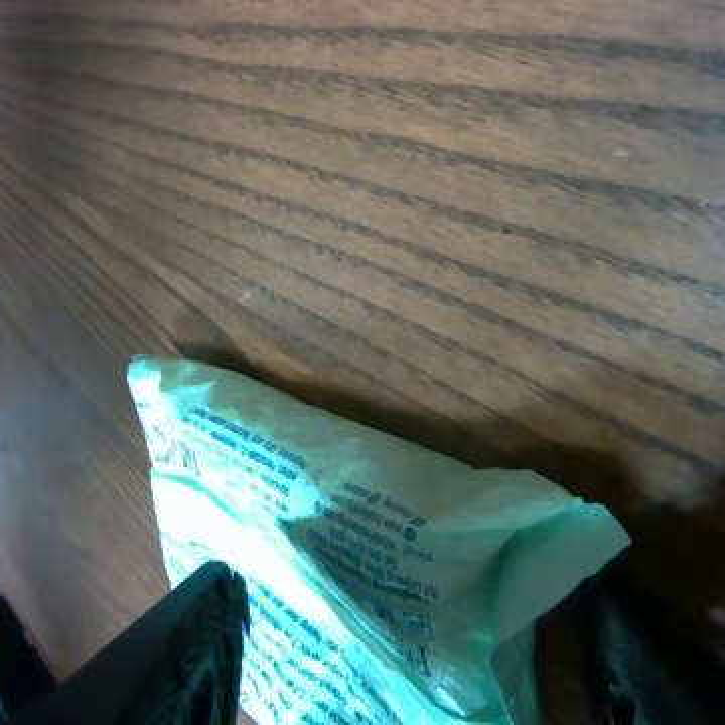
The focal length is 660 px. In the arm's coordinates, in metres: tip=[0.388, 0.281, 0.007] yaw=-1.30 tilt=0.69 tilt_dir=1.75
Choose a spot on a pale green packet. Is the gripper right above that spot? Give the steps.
Pale green packet: pixel (405, 554)
Spot straight below the gripper: (427, 599)
Error right in the picture ≈ -0.002 m
Error up in the picture ≈ 0.009 m
Picture right, in the arm's axes = (cos(yaw), sin(yaw)) = (cos(-1.30), sin(-1.30)) = (0.267, -0.964)
Picture up, in the arm's axes = (-sin(yaw), cos(yaw)) = (0.964, 0.267)
Move = error right × picture right + error up × picture up = -0.002 × (0.267, -0.964) + 0.009 × (0.964, 0.267) = (0.008, 0.004) m
Target = tip + move = (0.388, 0.281) + (0.008, 0.004) = (0.396, 0.285) m
Distance to move = √(0.008² + 0.004²) = 0.009 m
Lined up (within 0.02 m)? 0.009 < 0.02, so yes
